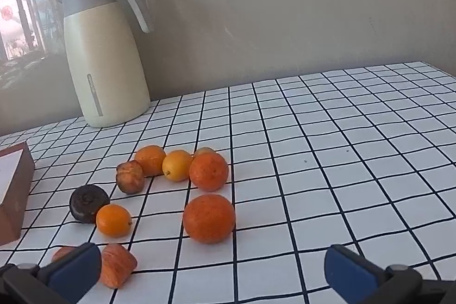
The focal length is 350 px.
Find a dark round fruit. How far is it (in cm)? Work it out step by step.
Pixel: (88, 203)
Opposite edges: (74, 219), (99, 186)
Size in pixels = sqrt((99 - 74)**2 + (219 - 186)**2) = 41 px
Physical size ~ 4.2 cm
Distance = focal length * physical size / size in pixels = 350 * 4.2 / 41 = 35.9 cm
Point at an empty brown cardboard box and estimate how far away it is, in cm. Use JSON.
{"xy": [12, 207], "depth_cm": 34.3}
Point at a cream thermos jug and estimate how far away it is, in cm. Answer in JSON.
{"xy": [104, 54], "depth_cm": 55.0}
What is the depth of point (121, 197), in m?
0.38
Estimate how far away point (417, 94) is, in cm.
47.9
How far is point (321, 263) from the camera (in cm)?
23.7
